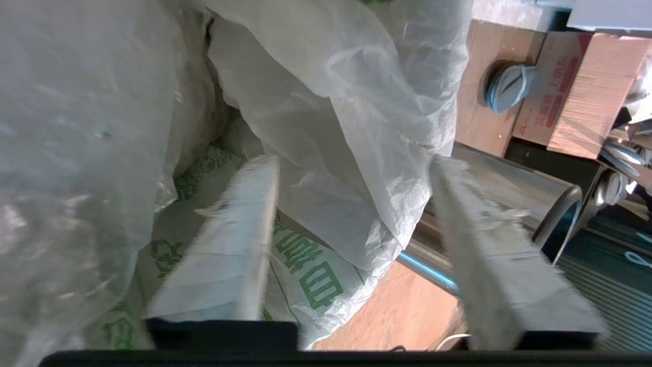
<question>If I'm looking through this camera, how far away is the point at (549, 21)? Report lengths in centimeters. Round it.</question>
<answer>85 cm</answer>
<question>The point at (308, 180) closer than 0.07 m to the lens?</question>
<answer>no</answer>
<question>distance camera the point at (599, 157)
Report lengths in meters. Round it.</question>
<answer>0.86 m</answer>
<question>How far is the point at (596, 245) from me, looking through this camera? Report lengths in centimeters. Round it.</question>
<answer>112 cm</answer>
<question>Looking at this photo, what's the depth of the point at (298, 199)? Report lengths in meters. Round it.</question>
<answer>0.15 m</answer>
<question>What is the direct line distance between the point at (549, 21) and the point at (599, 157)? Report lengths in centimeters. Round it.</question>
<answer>38 cm</answer>
